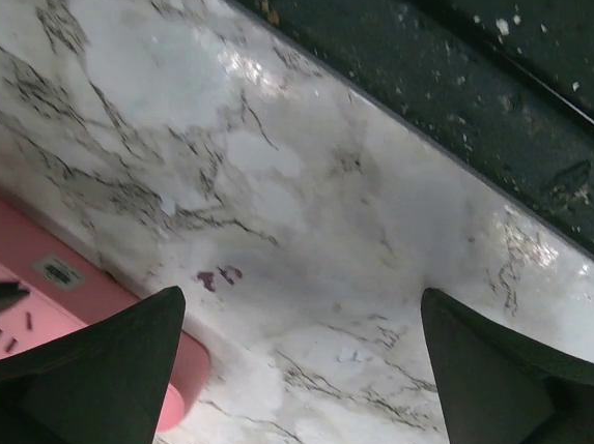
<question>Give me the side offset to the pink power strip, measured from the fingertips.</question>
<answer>left: 3.4 inches</answer>
